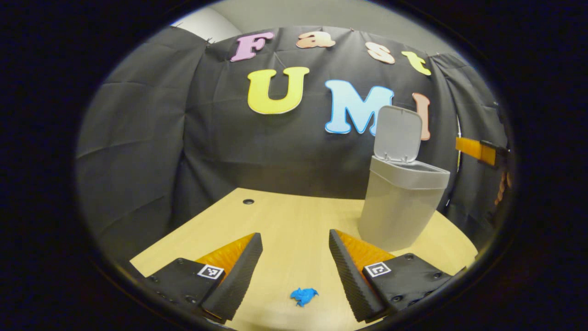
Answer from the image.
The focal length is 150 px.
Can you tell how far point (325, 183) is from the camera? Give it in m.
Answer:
0.788 metres
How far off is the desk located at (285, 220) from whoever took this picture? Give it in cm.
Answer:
56.7 centimetres
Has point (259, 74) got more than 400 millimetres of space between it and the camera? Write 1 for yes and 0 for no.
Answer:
1
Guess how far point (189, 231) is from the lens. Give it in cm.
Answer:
40.1 centimetres
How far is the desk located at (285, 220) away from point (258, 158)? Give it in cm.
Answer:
41.7 centimetres
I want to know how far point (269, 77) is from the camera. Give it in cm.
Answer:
67.9 centimetres
